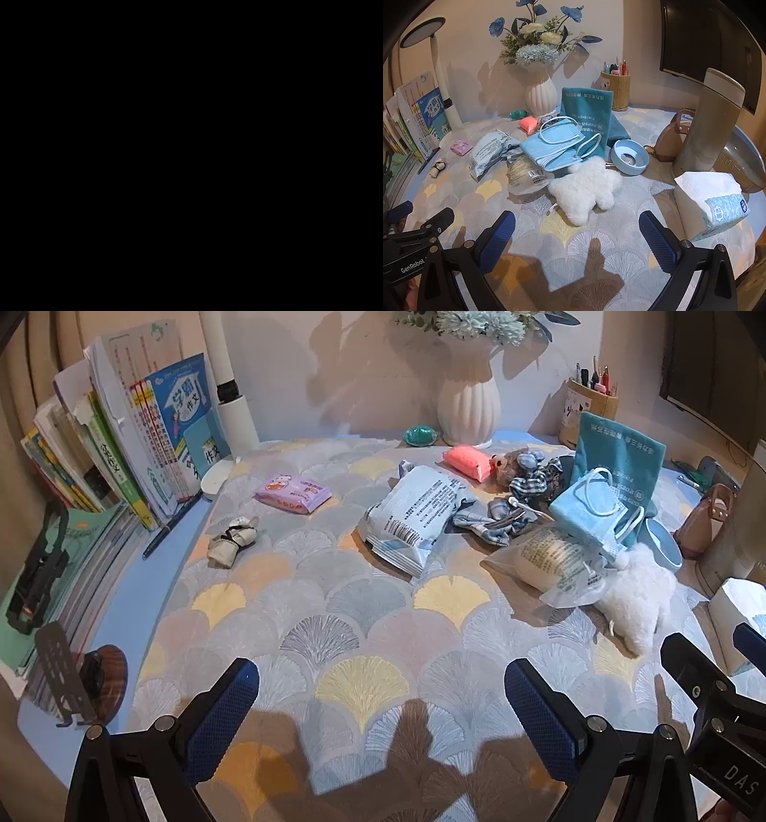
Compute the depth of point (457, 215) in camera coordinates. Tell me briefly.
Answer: Around 0.184 m.
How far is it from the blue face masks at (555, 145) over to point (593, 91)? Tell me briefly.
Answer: 0.106 m or so.
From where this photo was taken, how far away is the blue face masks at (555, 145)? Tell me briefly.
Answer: 0.206 m.
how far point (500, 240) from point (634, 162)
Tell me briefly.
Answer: About 0.239 m apart.
